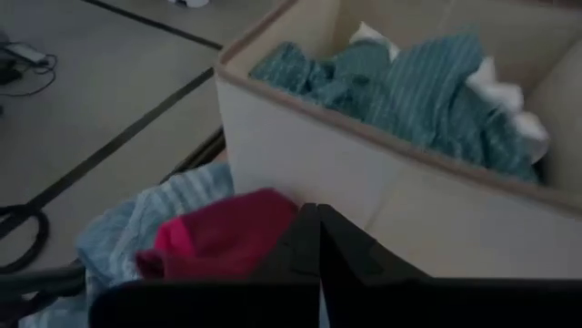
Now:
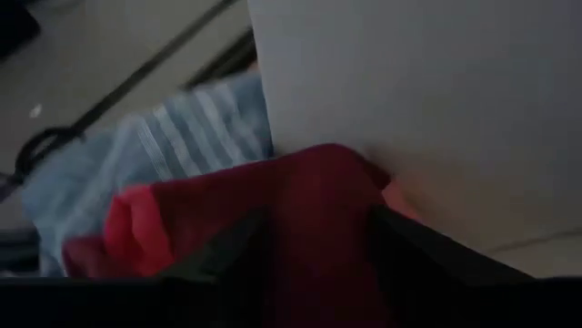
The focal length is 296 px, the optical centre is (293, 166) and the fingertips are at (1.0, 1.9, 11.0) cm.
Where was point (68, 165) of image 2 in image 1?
[108, 221]
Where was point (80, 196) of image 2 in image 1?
[119, 238]
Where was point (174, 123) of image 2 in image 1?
[175, 193]
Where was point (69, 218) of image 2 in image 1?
[115, 251]
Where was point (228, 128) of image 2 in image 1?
[209, 195]
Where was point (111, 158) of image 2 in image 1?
[136, 215]
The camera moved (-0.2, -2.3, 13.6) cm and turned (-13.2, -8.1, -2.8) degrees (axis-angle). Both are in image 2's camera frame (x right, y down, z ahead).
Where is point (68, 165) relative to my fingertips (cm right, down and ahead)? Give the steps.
Same point in image 1: (108, 221)
Lens distortion: small
Without the rotation = (108, 221) rotated by (13.2, 8.1, 2.8) degrees = (163, 143)
Parallax in x = 163 - 68 = 95 px
Pixels from centre = 163 - 293 = -130 px
Depth = (focal length * move right - pixels from centre * move ahead) / parallax = (296 * (-0.2) - (-130) * 13.6) / 95 = (-59.2 - (-1768)) / 95 = 1708.8 / 95 = 18.0 cm
Right of the camera ≈ -13.9 cm
Down from the camera ≈ -0.1 cm
Offset = (right, down, depth) - fingertips = (-13.9, -0.1, 18.0) - (1.0, 1.9, 11.0) = (-14.9, -2.0, 7.0) cm
Between the fingers? no
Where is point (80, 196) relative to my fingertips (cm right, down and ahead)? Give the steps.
Same point in image 1: (119, 238)
Lens distortion: small
Without the rotation = (119, 238) rotated by (13.2, 8.1, 2.8) degrees = (173, 159)
Parallax in x = 173 - 80 = 93 px
Pixels from centre = 173 - 293 = -120 px
Depth = (focal length * move right - pixels from centre * move ahead) / parallax = (296 * (-0.2) - (-120) * 13.6) / 93 = (-59.2 - (-1632)) / 93 = 1572.8 / 93 = 16.9 cm
Right of the camera = (x - centre x) * depth / focal length = (80 - 293) * 16.9 / 296 = -12.2 cm
Down from the camera = (y - centre y) * depth / focal length = (196 - 166) * 16.9 / 296 = 1.7 cm
Offset = (right, down, depth) - fingertips = (-12.2, 1.7, 16.9) - (1.0, 1.9, 11.0) = (-13.2, -0.2, 5.9) cm
Between the fingers? no
